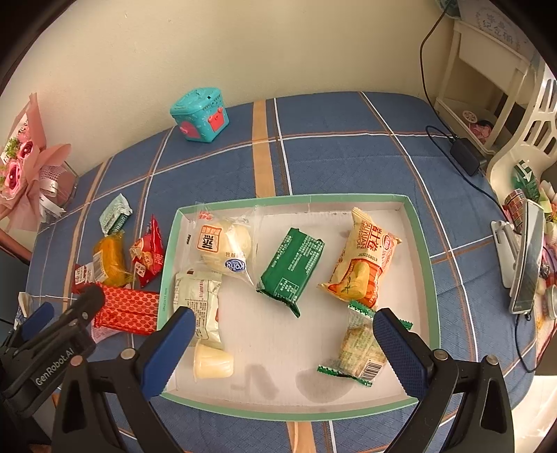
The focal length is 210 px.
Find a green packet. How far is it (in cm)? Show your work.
Position in the image: (292, 264)
Endpoints: (278, 300), (303, 232)
Size in pixels = √((303 − 278)² + (300 − 232)²) = 72 px
True size ≈ 7.3 cm
Distance = focal length × true size / size in pixels = 210 × 7.3 / 72 = 21.3 cm
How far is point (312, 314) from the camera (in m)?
0.21
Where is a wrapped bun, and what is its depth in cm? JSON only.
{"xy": [222, 244], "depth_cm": 19.7}
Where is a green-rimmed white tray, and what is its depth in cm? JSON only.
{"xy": [296, 200], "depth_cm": 24.3}
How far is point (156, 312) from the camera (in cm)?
22.0
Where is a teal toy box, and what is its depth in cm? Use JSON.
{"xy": [200, 115], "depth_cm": 28.5}
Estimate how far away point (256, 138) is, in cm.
32.0
